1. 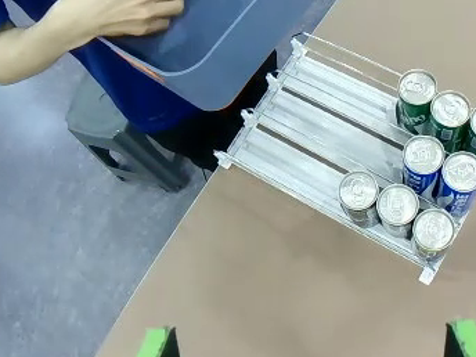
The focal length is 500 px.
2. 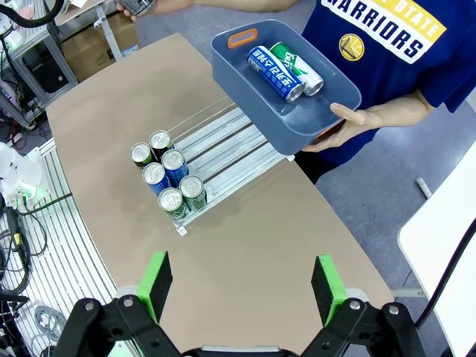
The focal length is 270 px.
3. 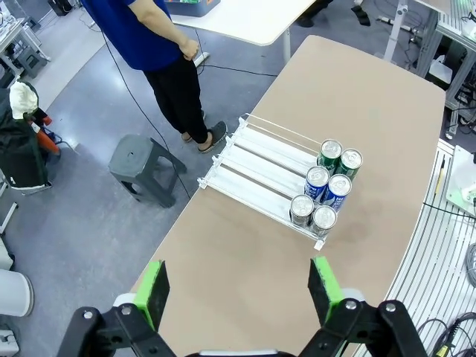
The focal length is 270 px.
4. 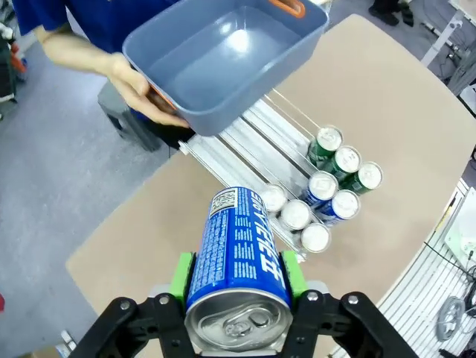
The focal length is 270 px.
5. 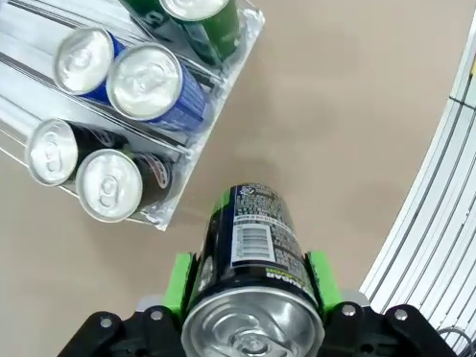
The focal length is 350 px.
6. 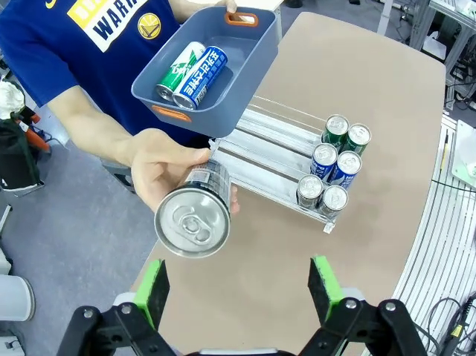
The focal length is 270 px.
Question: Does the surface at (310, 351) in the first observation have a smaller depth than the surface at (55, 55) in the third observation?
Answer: yep

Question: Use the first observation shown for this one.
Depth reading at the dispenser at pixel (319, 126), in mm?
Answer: 772 mm

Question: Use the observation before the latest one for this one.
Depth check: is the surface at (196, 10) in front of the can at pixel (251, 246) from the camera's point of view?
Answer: nope

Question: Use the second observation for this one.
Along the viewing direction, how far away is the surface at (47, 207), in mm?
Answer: 759 mm

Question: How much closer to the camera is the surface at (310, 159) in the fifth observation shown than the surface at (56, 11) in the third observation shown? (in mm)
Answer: 3092 mm

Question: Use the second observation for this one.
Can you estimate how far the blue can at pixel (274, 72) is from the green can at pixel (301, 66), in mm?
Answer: 64 mm

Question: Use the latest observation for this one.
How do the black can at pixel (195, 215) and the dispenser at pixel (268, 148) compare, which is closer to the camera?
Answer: the black can

